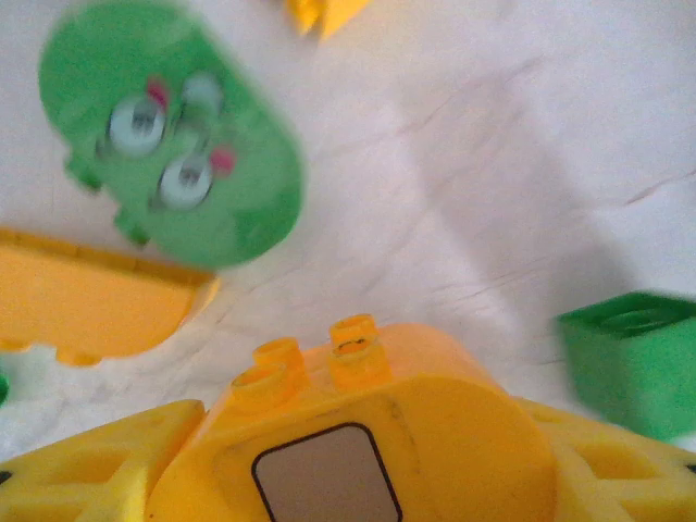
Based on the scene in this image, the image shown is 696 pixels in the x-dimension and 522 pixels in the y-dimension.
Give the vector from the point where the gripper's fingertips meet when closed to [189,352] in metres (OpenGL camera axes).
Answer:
(-0.045, 0.009, -0.031)

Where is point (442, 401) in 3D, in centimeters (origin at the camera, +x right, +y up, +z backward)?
(1.5, -2.0, -6.2)

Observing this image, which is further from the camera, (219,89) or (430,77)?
(430,77)

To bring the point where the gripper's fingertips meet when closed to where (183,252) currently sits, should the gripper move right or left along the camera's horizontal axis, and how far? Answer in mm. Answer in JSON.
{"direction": "left", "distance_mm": 35}

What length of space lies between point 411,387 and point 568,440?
0.102 ft

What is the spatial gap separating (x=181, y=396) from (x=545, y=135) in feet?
0.443

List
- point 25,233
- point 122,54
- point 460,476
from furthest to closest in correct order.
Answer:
point 25,233, point 122,54, point 460,476

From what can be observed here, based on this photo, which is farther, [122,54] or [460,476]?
[122,54]

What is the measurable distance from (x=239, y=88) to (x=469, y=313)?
9.0 cm

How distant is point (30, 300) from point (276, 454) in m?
0.066

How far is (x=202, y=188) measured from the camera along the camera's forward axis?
0.299 feet

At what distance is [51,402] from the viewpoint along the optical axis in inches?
4.77

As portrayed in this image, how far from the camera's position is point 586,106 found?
0.430ft

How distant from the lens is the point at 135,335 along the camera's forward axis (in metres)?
0.092

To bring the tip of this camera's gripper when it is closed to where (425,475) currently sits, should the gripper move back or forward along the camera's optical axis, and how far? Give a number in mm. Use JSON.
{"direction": "back", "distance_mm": 31}

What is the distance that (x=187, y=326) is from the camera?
12.4 cm

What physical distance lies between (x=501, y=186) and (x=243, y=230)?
8.1 centimetres

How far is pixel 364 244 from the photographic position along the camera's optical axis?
5.00 inches

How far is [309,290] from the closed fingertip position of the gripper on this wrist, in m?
0.044

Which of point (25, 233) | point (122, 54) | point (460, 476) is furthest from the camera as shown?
point (25, 233)

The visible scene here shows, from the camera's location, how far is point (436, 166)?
128 millimetres

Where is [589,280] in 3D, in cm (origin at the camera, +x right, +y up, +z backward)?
(7.9, -0.6, -13.4)

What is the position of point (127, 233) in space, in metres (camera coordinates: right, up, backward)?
(-0.047, 0.006, -0.094)

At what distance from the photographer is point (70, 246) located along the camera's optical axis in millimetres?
116

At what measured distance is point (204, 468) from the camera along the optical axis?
63 mm

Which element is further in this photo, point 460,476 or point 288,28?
point 288,28

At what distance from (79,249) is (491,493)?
4.50 inches
